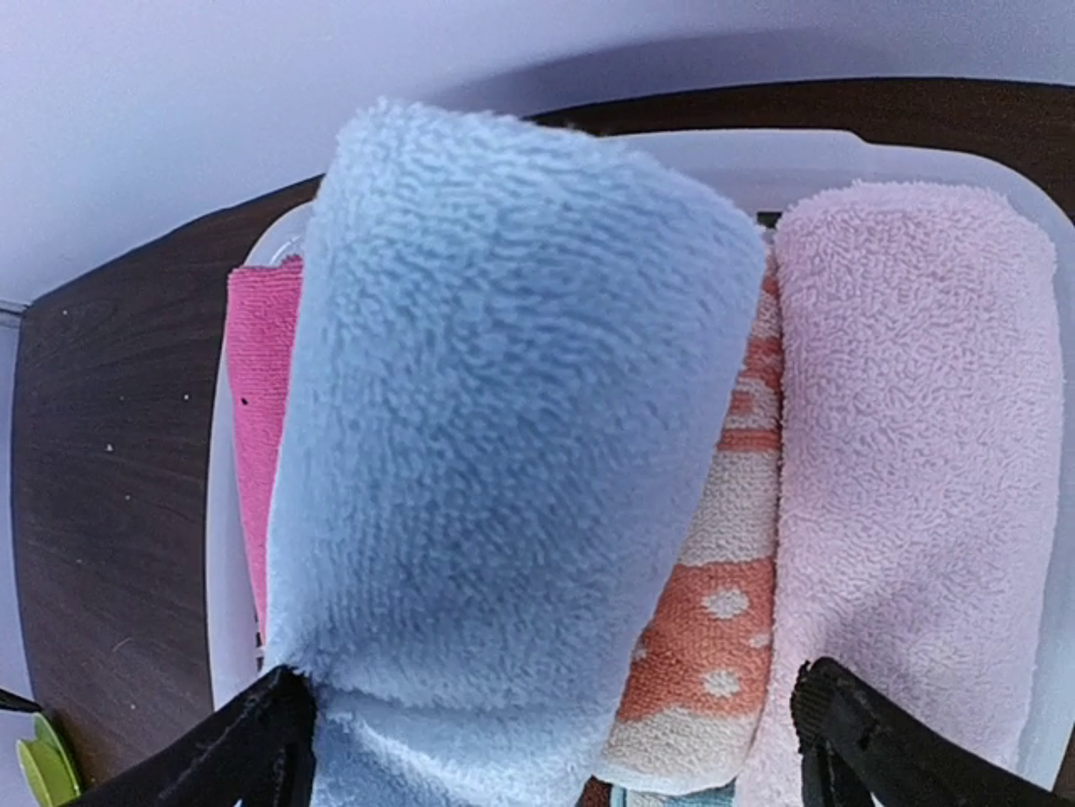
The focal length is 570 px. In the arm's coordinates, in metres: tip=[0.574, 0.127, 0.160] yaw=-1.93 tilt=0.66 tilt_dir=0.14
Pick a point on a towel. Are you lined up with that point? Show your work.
Towel: at (919, 483)
Where the gripper would land if lowered vertically: (555, 705)
Error right in the image ≈ 0.066 m
Error up in the image ≈ 0.038 m
Image right, in the arm's axes = (cos(yaw), sin(yaw)) = (cos(-1.93), sin(-1.93)) = (-0.352, -0.936)
Image up, in the arm's axes = (-sin(yaw), cos(yaw)) = (0.936, -0.352)
Move = error right · image right + error up · image up = 0.066 · (-0.352, -0.936) + 0.038 · (0.936, -0.352) = (0.012, -0.075) m
Target = tip + move = (0.574, 0.127) + (0.012, -0.075) = (0.586, 0.052) m
Length of the move = √(0.012² + (-0.075)²) = 0.076 m
Lined up (within 0.02 m)? 0.076 ≥ 0.02, so no
